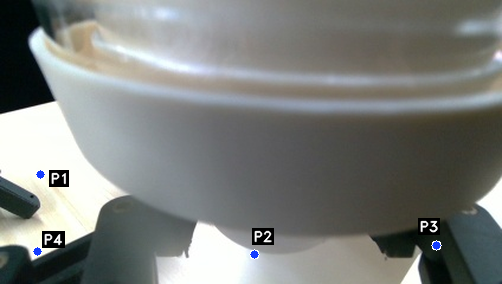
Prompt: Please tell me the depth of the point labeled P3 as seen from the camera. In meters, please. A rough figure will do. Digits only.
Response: 0.06

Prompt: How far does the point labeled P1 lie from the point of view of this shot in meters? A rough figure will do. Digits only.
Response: 0.30

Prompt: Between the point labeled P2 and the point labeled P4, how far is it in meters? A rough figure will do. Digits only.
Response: 0.18

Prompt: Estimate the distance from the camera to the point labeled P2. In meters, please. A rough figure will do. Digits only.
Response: 0.21

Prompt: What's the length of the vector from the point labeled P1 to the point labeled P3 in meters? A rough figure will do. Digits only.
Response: 0.38

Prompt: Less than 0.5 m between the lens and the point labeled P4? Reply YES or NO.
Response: YES.

